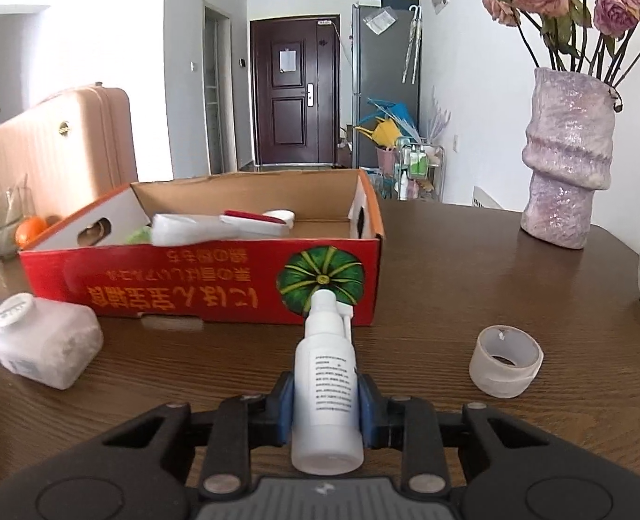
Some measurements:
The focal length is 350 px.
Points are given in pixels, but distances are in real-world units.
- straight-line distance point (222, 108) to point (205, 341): 407.5 centimeters
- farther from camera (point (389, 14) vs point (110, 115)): point (389, 14)
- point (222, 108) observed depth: 371.4 centimeters
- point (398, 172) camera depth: 209.0 centimeters
